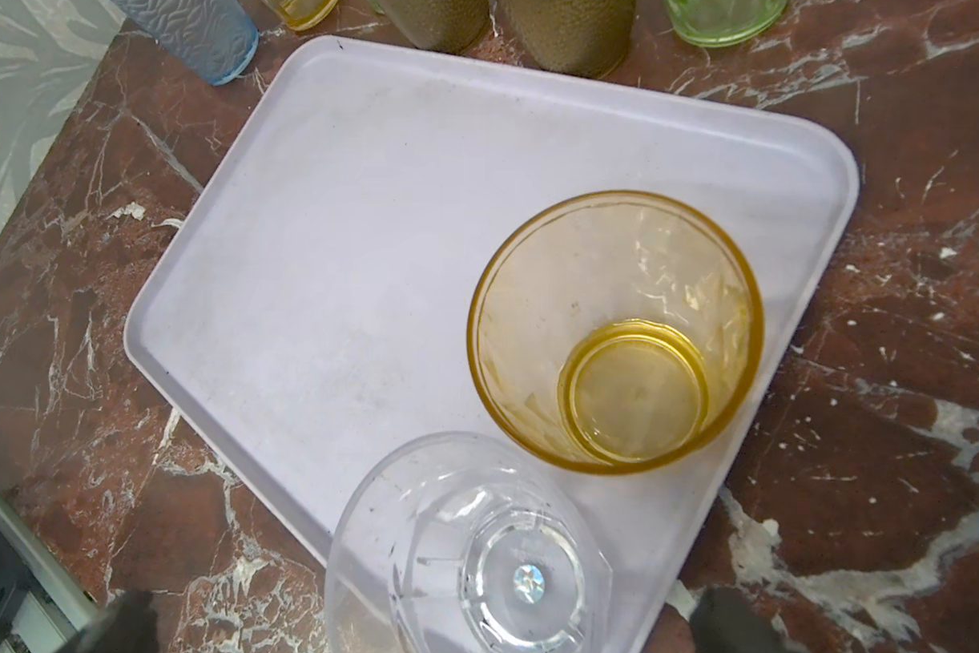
what vertical direction in the picture gets the gripper closer to the tray at (398,154), down or up?

up

After a forward step of 0.16 m, would the gripper's fingertips sit beyond the tray at (398,154)? (Y/N)

N

In terms of horizontal position, does the gripper sit left of the tray at (398,154)? (Y/N)

N

